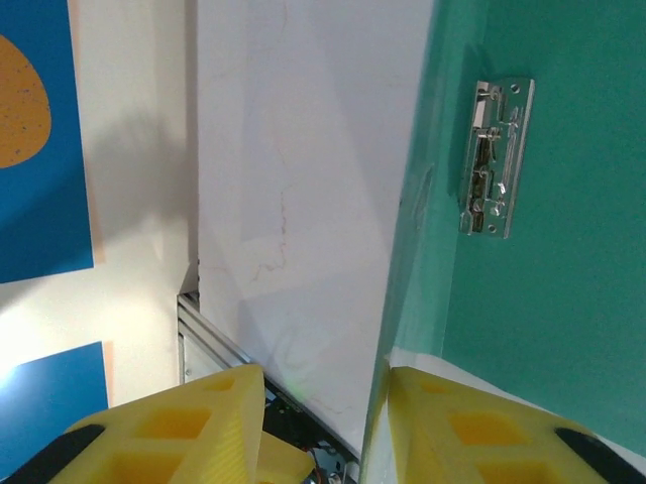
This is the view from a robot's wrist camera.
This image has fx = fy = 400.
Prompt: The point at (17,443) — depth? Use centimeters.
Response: 56.8 cm.

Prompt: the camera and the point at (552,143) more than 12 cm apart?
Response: Yes.

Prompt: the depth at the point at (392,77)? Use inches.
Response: 11.9 in.

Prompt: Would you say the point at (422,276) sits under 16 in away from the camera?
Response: Yes.

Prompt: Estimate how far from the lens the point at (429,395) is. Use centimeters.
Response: 7.5 cm.

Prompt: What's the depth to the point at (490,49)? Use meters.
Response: 0.257 m.

